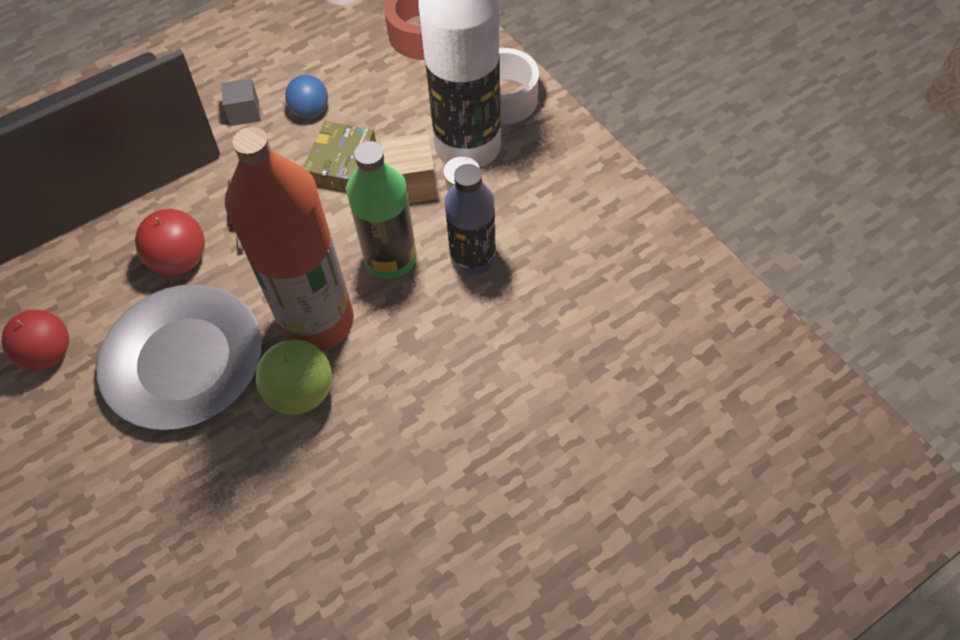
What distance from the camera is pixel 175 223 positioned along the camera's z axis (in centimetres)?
103.7

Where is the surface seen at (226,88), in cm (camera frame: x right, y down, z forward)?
(-33.7, -30.8, 118.5)

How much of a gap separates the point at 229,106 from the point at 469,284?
41.2cm

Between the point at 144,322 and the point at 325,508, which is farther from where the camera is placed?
the point at 144,322

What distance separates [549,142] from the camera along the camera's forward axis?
3.852 feet

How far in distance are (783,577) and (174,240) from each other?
2.479 ft

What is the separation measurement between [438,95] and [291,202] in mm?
309

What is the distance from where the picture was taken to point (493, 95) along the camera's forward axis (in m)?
1.065

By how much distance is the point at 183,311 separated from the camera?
1.051 m

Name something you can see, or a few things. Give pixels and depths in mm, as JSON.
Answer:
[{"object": "laptop", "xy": [98, 148], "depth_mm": 1025}]

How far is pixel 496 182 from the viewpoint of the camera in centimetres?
114.3

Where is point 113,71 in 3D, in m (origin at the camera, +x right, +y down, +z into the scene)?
(-0.513, -0.348, 1.248)

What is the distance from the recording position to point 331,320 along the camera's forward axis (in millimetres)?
987

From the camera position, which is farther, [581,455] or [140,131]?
[140,131]

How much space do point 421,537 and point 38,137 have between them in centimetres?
59.0

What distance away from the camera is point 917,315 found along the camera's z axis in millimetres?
1872

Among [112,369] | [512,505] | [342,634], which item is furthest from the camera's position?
[112,369]

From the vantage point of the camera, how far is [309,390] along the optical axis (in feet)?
3.079
